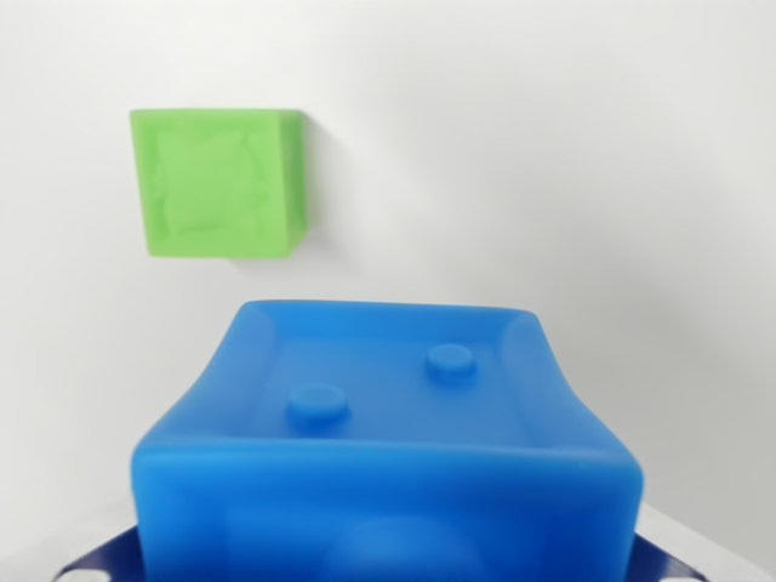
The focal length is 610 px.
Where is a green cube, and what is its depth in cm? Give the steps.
Location: (220, 170)
Opposite edges: (217, 109), (221, 255)
Size in pixels = sqrt((221 - 217)^2 + (255 - 109)^2) = 146 px
True size: about 5.4 cm
Depth = focal length * true size / size in pixels = 610 * 5.4 / 146 = 22.6 cm
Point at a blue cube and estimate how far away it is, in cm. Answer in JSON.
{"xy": [491, 481], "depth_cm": 6.8}
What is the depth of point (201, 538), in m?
0.07
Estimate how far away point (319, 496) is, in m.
0.07
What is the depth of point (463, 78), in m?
0.27
